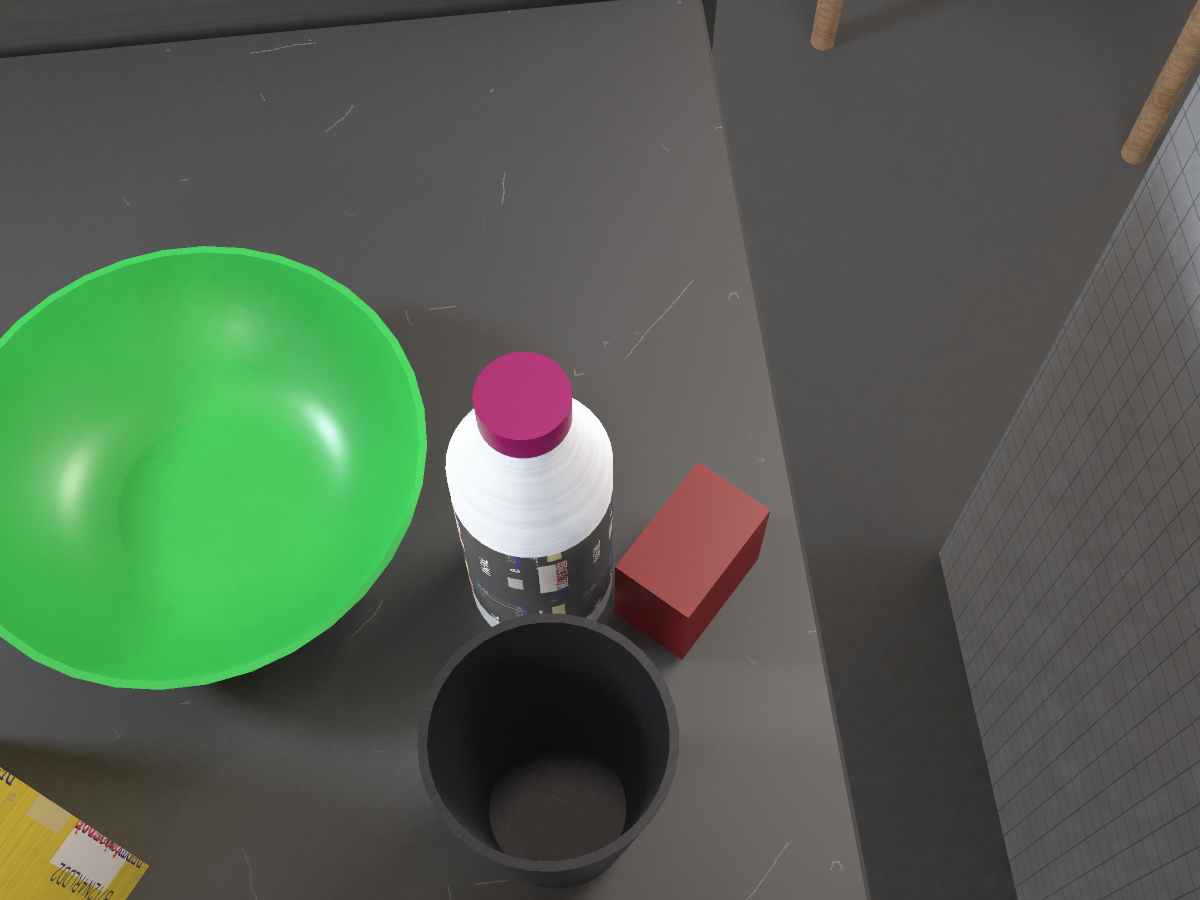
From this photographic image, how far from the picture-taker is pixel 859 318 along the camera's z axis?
1.637m

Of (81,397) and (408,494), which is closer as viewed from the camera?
(408,494)

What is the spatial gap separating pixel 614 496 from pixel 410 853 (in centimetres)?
16.1

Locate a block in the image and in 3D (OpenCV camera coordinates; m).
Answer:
(689,560), at (0.032, 0.040, 0.551)

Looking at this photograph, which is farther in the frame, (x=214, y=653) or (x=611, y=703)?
(x=214, y=653)

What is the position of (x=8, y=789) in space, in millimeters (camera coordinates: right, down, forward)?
(-166, 95, 428)

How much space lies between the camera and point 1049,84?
1770mm

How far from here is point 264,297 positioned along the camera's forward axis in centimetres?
61.7

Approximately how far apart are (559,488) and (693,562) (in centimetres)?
9.0

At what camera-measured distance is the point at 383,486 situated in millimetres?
594

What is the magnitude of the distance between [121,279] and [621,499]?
21.9 centimetres

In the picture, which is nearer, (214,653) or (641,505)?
(214,653)

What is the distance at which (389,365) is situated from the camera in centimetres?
59.4

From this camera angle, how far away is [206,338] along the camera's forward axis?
2.056ft

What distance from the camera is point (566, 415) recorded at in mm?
456

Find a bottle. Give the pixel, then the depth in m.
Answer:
(532, 493), 0.478 m

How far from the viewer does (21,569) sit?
57.7 cm

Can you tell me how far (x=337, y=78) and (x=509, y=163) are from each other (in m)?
0.094

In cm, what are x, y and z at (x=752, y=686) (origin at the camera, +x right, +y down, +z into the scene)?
(5.8, 9.1, 58.3)
